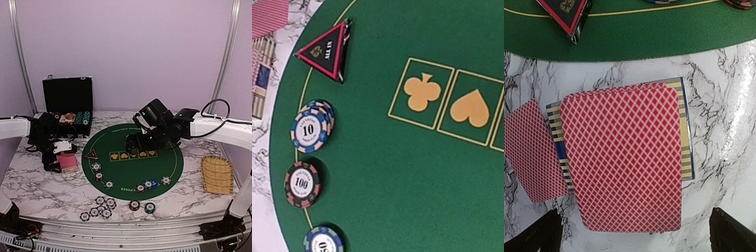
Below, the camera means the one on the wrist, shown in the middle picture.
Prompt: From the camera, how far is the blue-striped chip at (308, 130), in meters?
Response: 0.279 meters

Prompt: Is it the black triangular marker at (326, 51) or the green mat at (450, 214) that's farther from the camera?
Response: the black triangular marker

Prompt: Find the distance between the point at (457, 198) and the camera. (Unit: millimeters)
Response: 231 millimeters

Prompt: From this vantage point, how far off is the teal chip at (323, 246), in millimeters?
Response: 259 millimeters

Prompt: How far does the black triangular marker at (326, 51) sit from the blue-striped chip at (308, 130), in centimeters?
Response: 7.8 centimeters

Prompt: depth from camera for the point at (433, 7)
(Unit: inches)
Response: 10.7 inches

